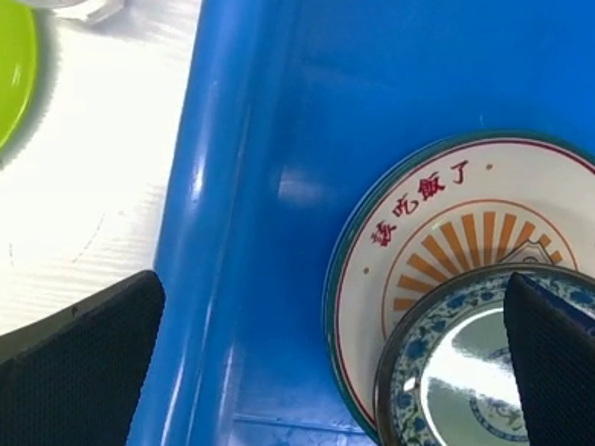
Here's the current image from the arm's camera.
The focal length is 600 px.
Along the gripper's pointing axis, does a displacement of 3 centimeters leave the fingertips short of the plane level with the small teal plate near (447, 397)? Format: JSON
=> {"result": true}
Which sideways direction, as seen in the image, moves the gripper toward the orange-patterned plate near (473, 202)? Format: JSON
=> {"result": "right"}
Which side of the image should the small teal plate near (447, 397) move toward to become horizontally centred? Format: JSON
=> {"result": "left"}
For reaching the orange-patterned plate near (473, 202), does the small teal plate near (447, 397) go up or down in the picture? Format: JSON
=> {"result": "up"}
